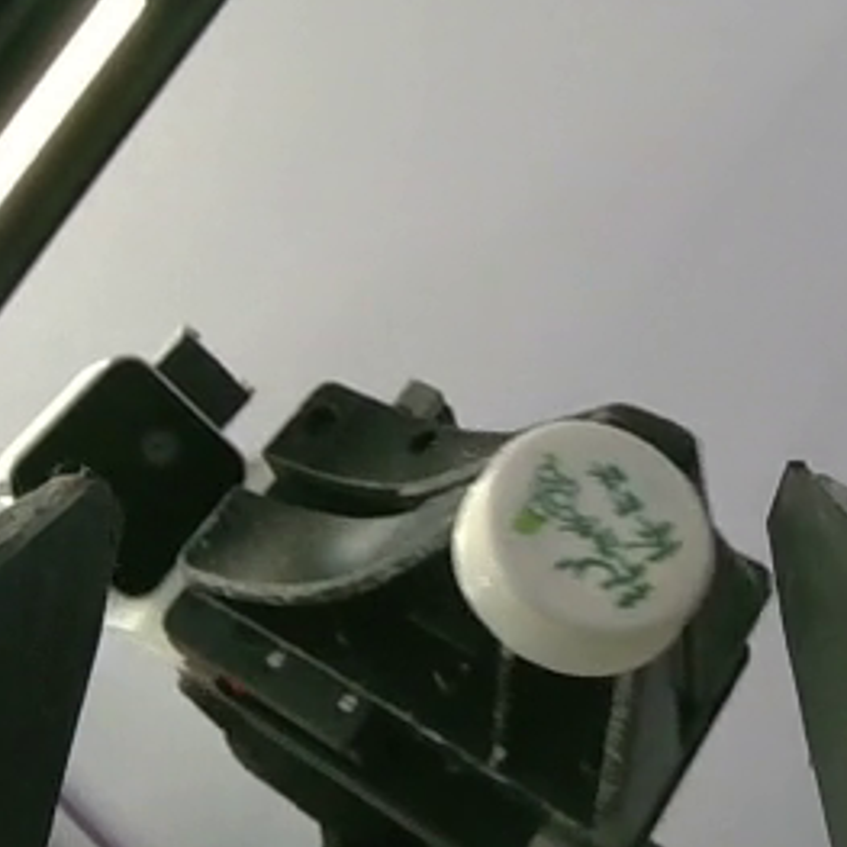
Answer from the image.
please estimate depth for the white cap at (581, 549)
0.147 m.
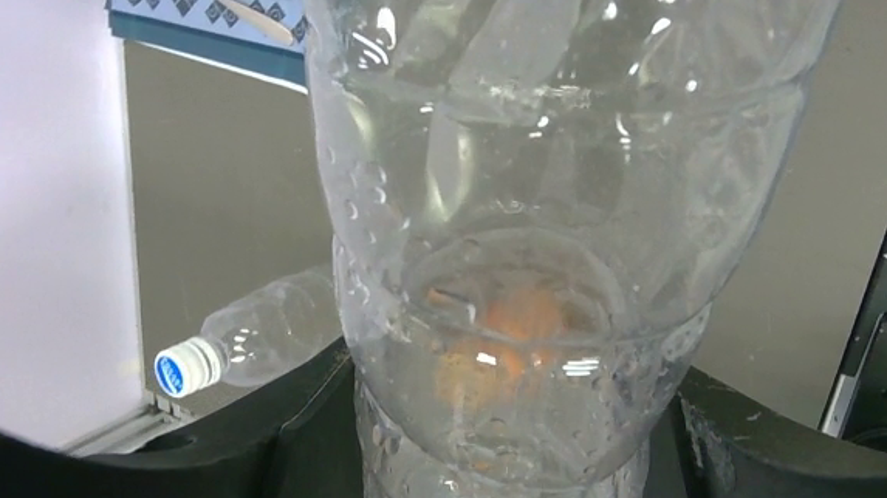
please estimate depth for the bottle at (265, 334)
0.397 m.
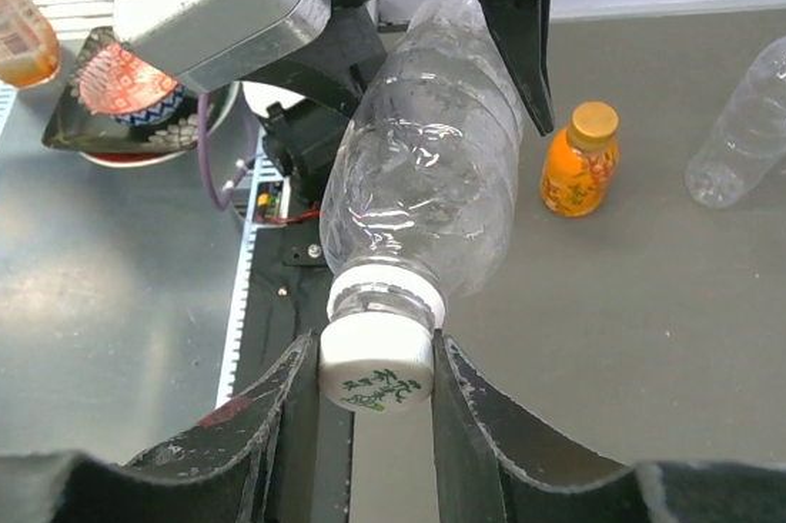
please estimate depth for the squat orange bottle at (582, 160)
0.493 m.
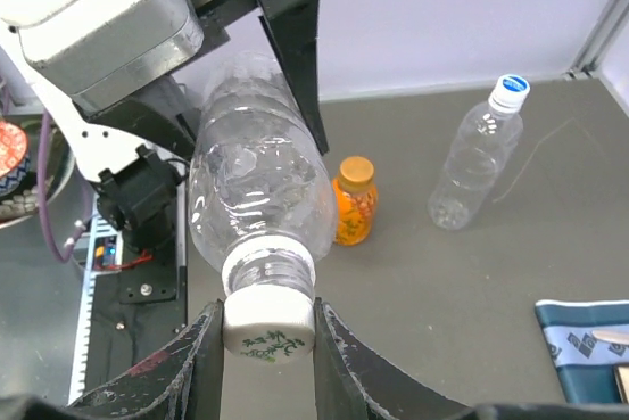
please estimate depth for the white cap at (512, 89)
0.426 m.
